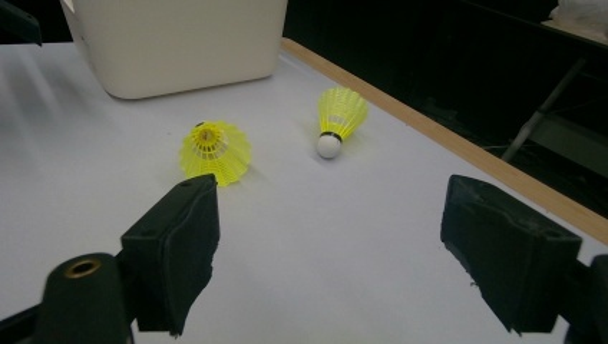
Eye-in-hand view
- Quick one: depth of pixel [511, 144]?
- Looks like 62.8in.
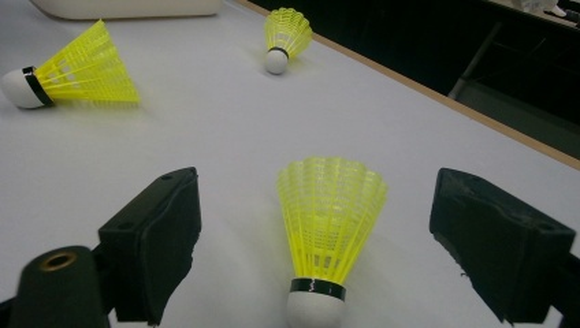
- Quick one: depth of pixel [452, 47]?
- Looks like 57.5in.
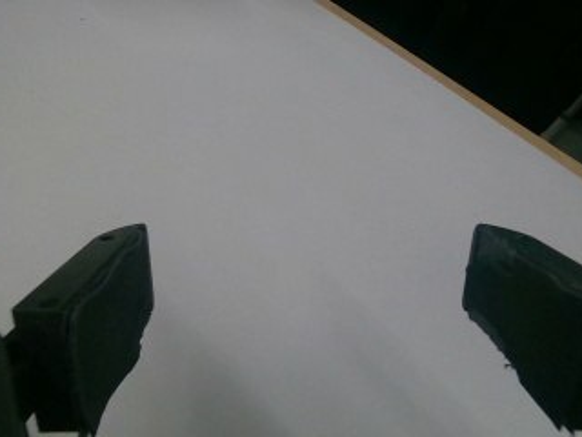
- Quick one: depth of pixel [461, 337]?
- Looks like 7.2in.
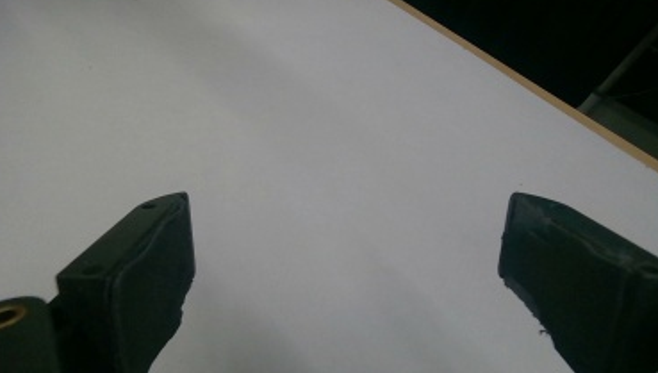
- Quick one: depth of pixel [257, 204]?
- Looks like 6.9in.
